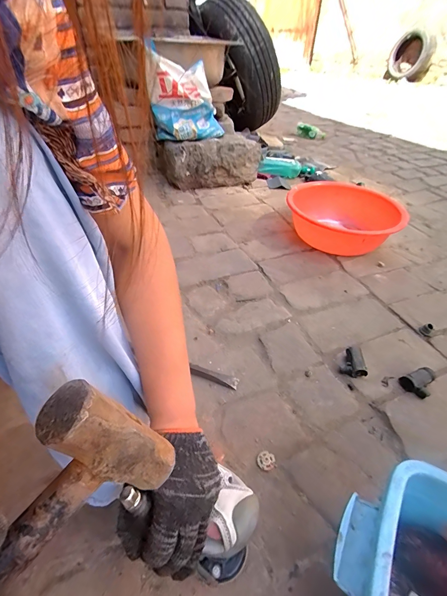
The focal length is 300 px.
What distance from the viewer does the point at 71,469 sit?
18.5 centimetres

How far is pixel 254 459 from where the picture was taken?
18.34 inches

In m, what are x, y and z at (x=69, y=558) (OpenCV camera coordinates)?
(-0.196, 0.332, 0.377)

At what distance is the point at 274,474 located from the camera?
17.79 inches

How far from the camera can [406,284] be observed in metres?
0.808

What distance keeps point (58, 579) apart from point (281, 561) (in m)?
0.277

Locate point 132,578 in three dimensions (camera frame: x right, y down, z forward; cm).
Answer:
(-11.0, 34.1, 35.9)

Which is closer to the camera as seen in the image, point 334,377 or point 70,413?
point 70,413

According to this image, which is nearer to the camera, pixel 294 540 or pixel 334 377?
pixel 294 540

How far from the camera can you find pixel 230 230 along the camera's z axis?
103.1 cm

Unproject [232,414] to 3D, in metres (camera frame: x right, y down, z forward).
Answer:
(0.015, 0.208, 0.526)

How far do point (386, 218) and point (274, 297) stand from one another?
1.627 feet

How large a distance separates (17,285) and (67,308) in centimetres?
4.4

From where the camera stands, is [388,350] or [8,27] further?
[388,350]

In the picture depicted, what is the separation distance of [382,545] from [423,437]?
11.60 inches

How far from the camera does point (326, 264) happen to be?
0.884 m

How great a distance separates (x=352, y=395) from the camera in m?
0.559

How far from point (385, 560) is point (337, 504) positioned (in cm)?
17.3

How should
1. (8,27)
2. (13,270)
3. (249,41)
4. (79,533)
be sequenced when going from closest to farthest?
(8,27) < (13,270) < (79,533) < (249,41)

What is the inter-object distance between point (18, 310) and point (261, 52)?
182.9 cm

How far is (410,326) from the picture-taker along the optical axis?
69.2 cm

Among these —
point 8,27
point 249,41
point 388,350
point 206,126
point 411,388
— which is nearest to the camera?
point 8,27

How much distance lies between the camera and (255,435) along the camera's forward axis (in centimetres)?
49.6
